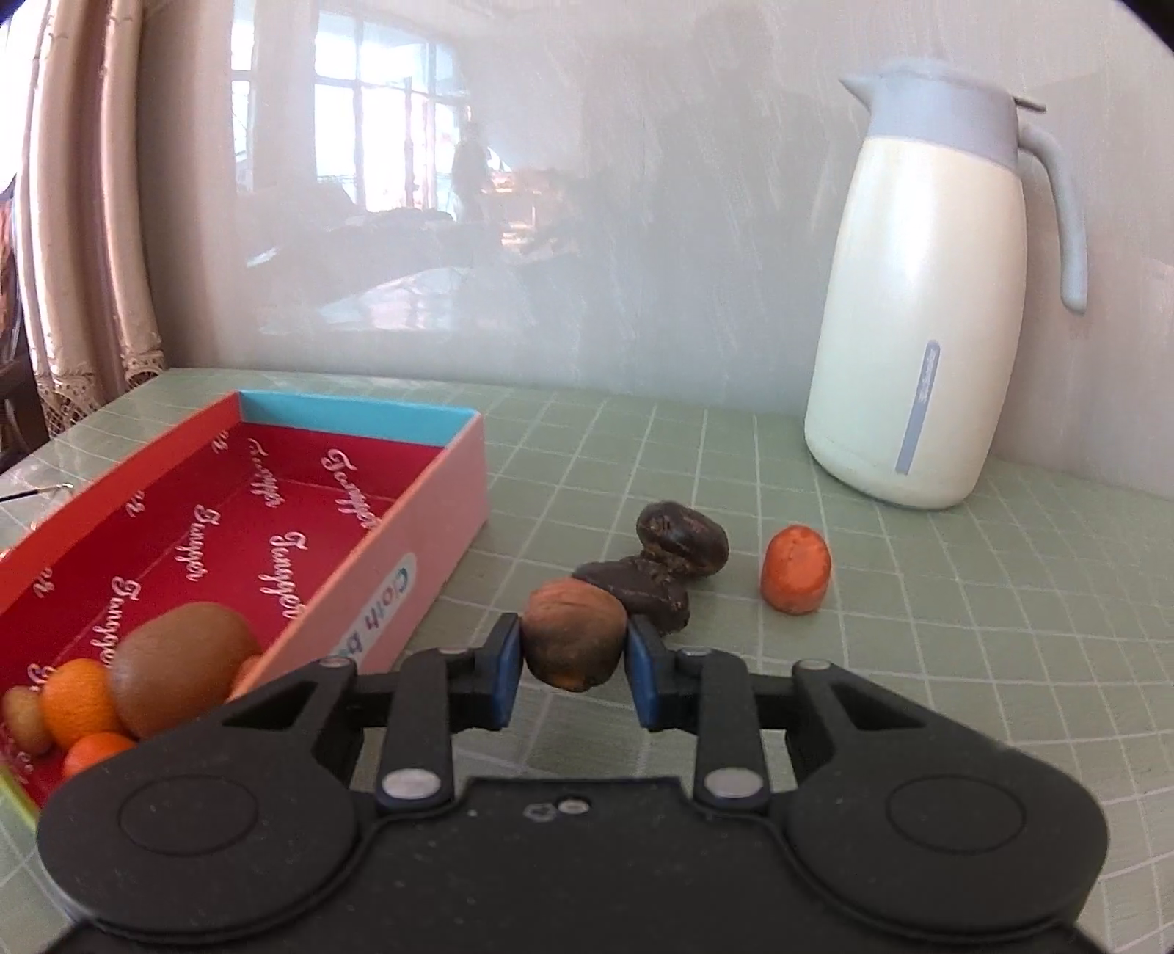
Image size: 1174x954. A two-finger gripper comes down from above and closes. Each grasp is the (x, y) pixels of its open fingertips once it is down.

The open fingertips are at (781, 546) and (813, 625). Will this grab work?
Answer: Yes

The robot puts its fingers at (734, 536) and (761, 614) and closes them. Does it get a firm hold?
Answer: No

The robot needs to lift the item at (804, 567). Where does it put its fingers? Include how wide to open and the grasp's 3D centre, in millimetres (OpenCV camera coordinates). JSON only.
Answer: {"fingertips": [[737, 564], [847, 601]], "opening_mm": 52, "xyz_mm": [92, 36, 219]}

